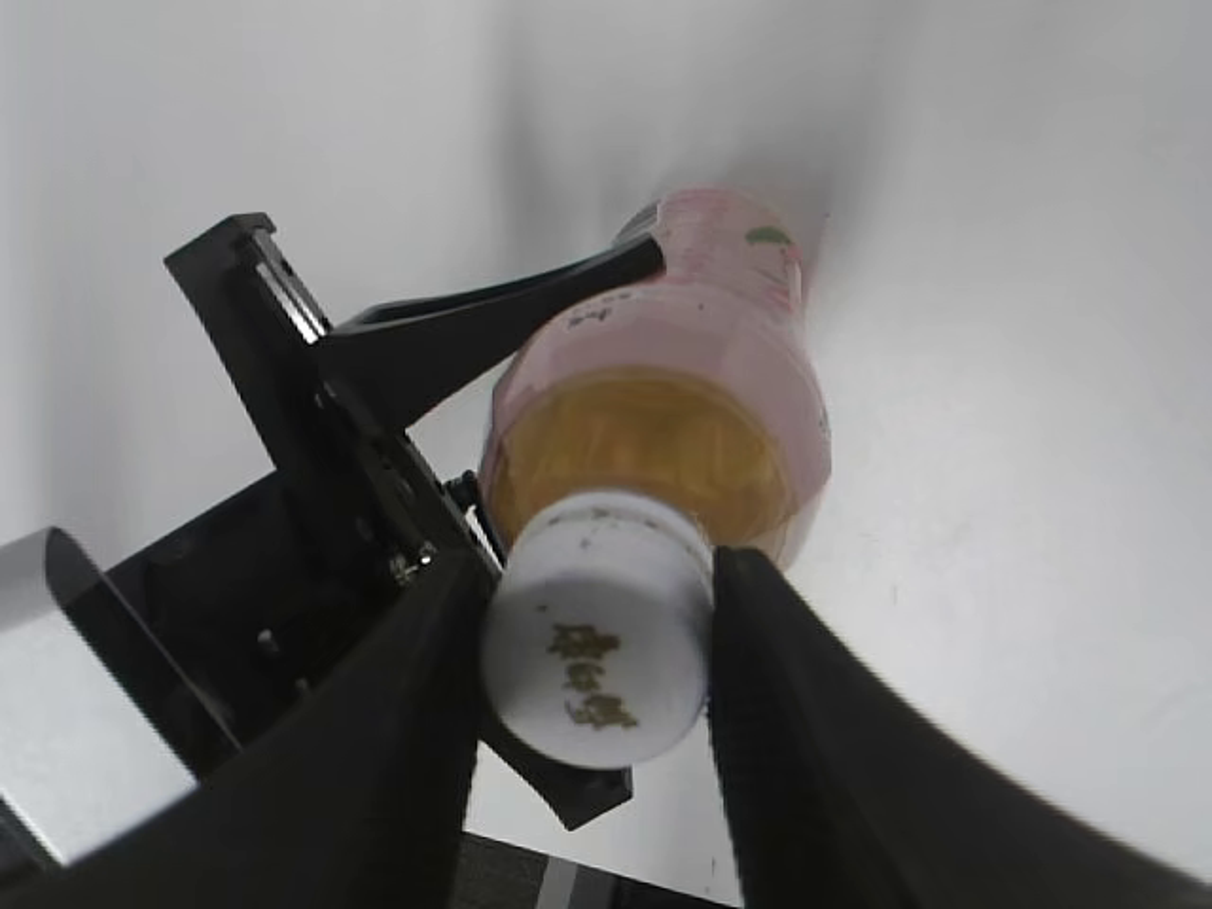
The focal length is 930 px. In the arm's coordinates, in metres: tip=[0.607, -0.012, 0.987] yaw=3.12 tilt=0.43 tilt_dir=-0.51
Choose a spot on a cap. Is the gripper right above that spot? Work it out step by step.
Cap: at (597, 654)
Where the gripper would land: (601, 615)
Error right in the picture ≈ 0.004 m
Error up in the picture ≈ 0.000 m
Picture right, in the arm's axes = (cos(yaw), sin(yaw)) = (cos(3.12), sin(3.12)) = (-1.000, 0.022)
Picture up, in the arm's axes = (-sin(yaw), cos(yaw)) = (-0.022, -1.000)
Move = error right * picture right + error up * picture up = 0.004 * (-1.000, 0.022) + 0.000 * (-0.022, -1.000) = (-0.004, 0.000) m
Goal = tip + move = (0.607, -0.012) + (-0.004, 0.000) = (0.603, -0.012) m
Distance to move = sqrt((-0.004)^2 + 0.000^2) = 0.004 m
Lined up (within 0.02 m)? 0.004 < 0.02, so yes
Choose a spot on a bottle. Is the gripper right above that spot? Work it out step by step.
Bottle: at (663, 406)
Where the gripper would land: (601, 615)
Error right in the picture ≈ 0.000 m
Error up in the picture ≈ 0.022 m
Picture right, in the arm's axes = (cos(yaw), sin(yaw)) = (cos(3.12), sin(3.12)) = (-1.000, 0.022)
Picture up, in the arm's axes = (-sin(yaw), cos(yaw)) = (-0.022, -1.000)
Move = error right * picture right + error up * picture up = 0.000 * (-1.000, 0.022) + 0.022 * (-0.022, -1.000) = (0.000, -0.022) m
Goal = tip + move = (0.607, -0.012) + (0.000, -0.022) = (0.607, -0.034) m
Distance to move = sqrt(0.000^2 + (-0.022)^2) = 0.022 m
Lined up (within 0.02 m)? 0.022 >= 0.02, so no
